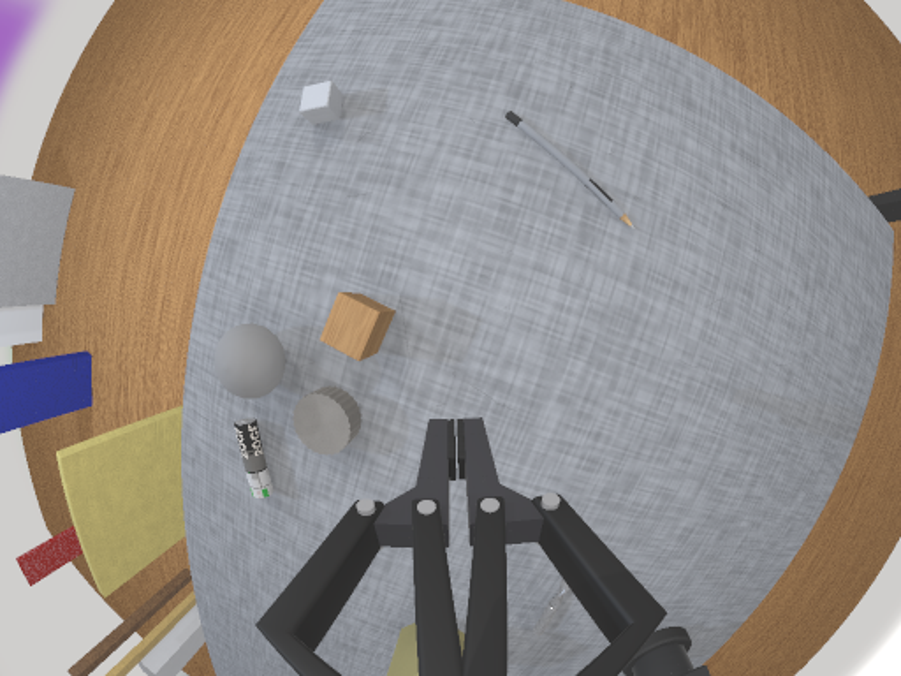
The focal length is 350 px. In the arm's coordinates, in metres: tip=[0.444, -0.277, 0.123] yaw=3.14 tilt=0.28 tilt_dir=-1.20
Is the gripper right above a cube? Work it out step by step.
Cube: at (321, 102)
Going straight down, the gripper lands at: (473, 367)
Error right in the image ~ -0.104 m
Error up in the image ~ 0.204 m
Image right, in the arm's axes = (cos(yaw), sin(yaw)) = (cos(3.14), sin(3.14)) = (-1.000, 0.002)
Image up, in the arm's axes = (-sin(yaw), cos(yaw)) = (-0.002, -1.000)
Move = error right * image right + error up * image up = -0.104 * (-1.000, 0.002) + 0.204 * (-0.002, -1.000) = (0.104, -0.204) m
Goal = tip + move = (0.444, -0.277) + (0.104, -0.204) = (0.548, -0.481) m
Length of the move = sqrt(0.104**2 + (-0.204)**2) = 0.229 m
Lined up (within 0.02 m)? 0.229 >= 0.02, so no
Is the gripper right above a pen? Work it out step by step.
Pen: at (569, 166)
Going straight down, the gripper lands at: (473, 367)
Error right in the image ~ 0.074 m
Error up in the image ~ 0.140 m
Image right, in the arm's axes = (cos(yaw), sin(yaw)) = (cos(3.14), sin(3.14)) = (-1.000, 0.002)
Image up, in the arm's axes = (-sin(yaw), cos(yaw)) = (-0.002, -1.000)
Move = error right * image right + error up * image up = 0.074 * (-1.000, 0.002) + 0.140 * (-0.002, -1.000) = (-0.074, -0.140) m
Goal = tip + move = (0.444, -0.277) + (-0.074, -0.140) = (0.370, -0.417) m
Length of the move = sqrt((-0.074)**2 + (-0.140)**2) = 0.158 m
Lined up (within 0.02 m)? 0.158 >= 0.02, so no
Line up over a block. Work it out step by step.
Block: at (356, 324)
Going straight down, the gripper lands at: (473, 367)
Error right in the image ~ -0.069 m
Error up in the image ~ 0.034 m
Image right, in the arm's axes = (cos(yaw), sin(yaw)) = (cos(3.14), sin(3.14)) = (-1.000, 0.002)
Image up, in the arm's axes = (-sin(yaw), cos(yaw)) = (-0.002, -1.000)
Move = error right * image right + error up * image up = -0.069 * (-1.000, 0.002) + 0.034 * (-0.002, -1.000) = (0.069, -0.034) m
Goal = tip + move = (0.444, -0.277) + (0.069, -0.034) = (0.513, -0.311) m
Length of the move = sqrt(0.069**2 + (-0.034)**2) = 0.077 m
Lined up before moving (within 0.02 m)? 0.077 >= 0.02, so no
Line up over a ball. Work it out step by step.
Ball: at (249, 361)
Going straight down, the gripper lands at: (473, 367)
Error right in the image ~ -0.147 m
Error up in the image ~ 0.013 m
Image right, in the arm's axes = (cos(yaw), sin(yaw)) = (cos(3.14), sin(3.14)) = (-1.000, 0.002)
Image up, in the arm's axes = (-sin(yaw), cos(yaw)) = (-0.002, -1.000)
Move = error right * image right + error up * image up = -0.147 * (-1.000, 0.002) + 0.013 * (-0.002, -1.000) = (0.147, -0.013) m
Goal = tip + move = (0.444, -0.277) + (0.147, -0.013) = (0.591, -0.290) m
Length of the move = sqrt(0.147**2 + (-0.013)**2) = 0.148 m
Lined up before moving (within 0.02 m)? 0.148 >= 0.02, so no
